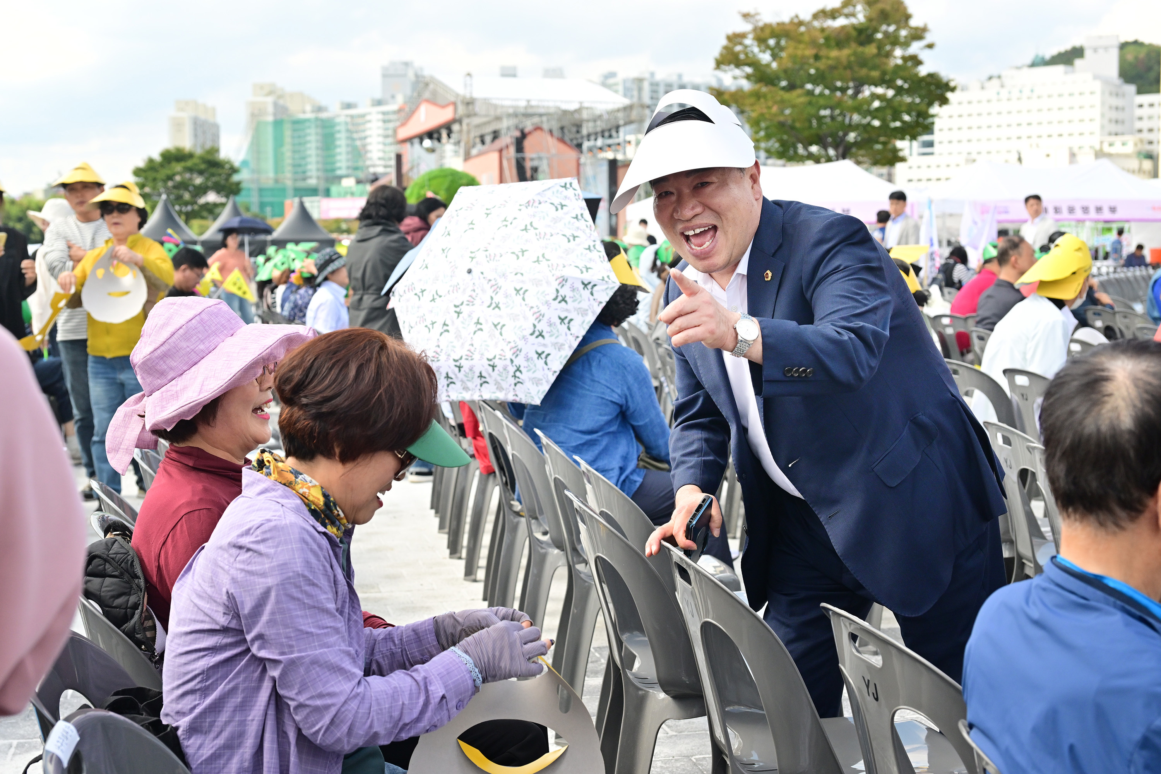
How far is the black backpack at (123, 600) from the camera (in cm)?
202.0
